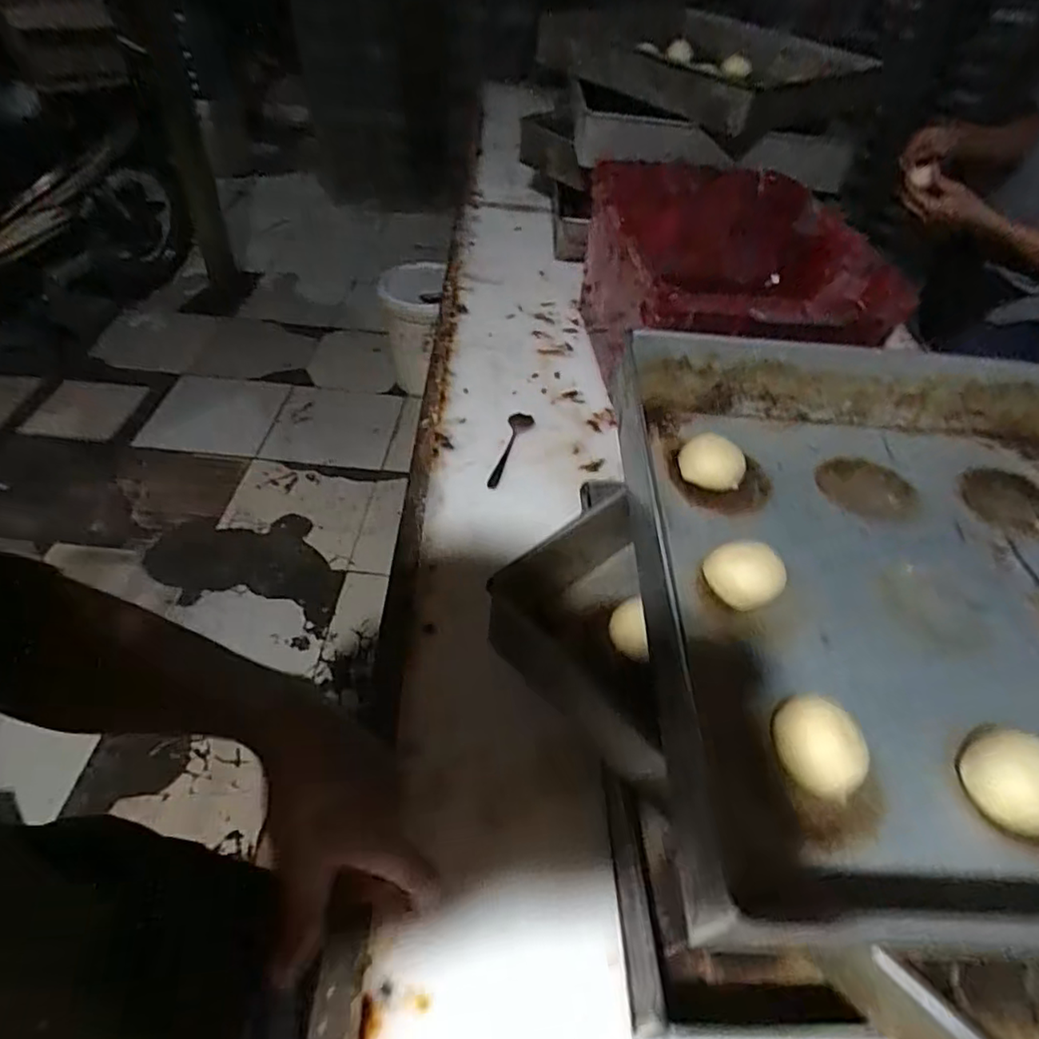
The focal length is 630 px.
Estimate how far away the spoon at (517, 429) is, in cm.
71.4
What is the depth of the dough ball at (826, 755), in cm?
33.0
